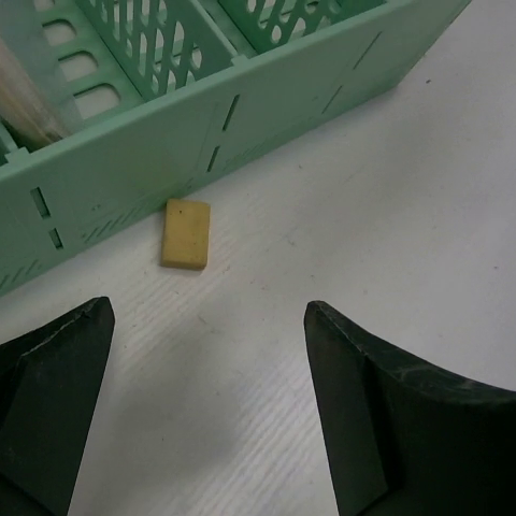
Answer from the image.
| the small tan block lateral offset from jaws | left 1.2 centimetres |
| the small tan block axial distance ahead of gripper | 5.8 centimetres |
